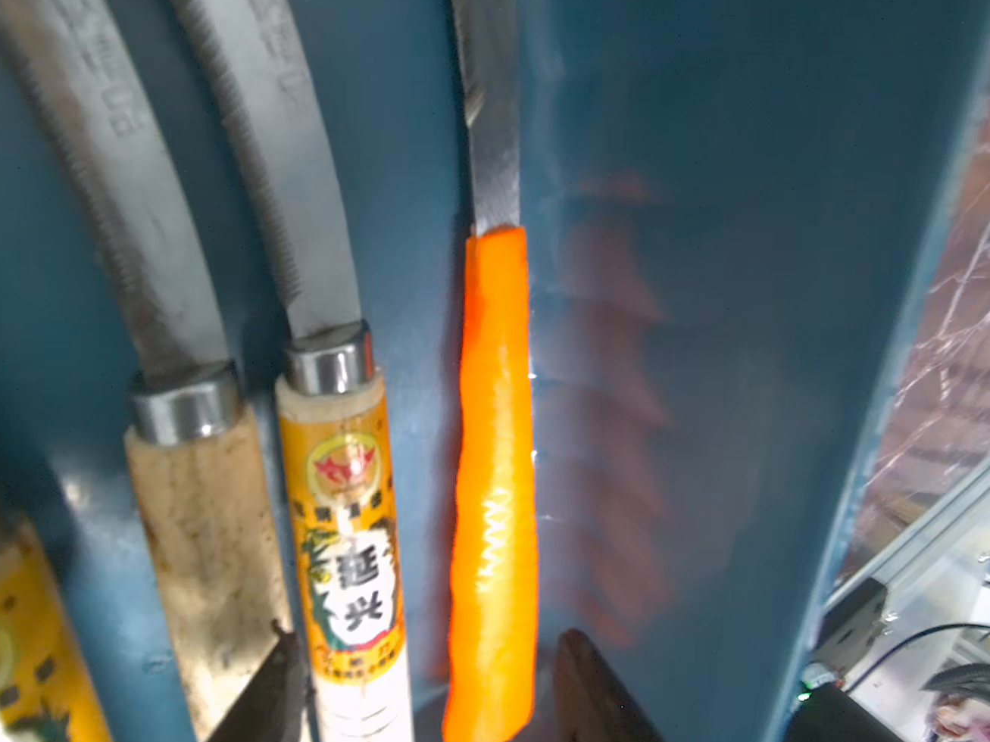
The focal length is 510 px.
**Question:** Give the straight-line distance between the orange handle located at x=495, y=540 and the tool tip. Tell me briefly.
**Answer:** 0.04 m, roughly.

